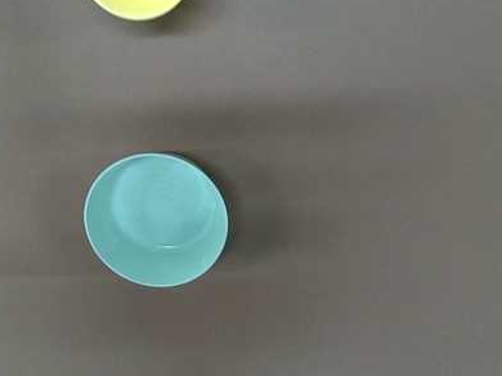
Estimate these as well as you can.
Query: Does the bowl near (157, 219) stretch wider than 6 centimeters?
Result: Yes
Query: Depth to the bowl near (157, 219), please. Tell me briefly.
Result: Relative to the camera, the bowl near (157, 219) sits at a depth of 47.3 centimeters.
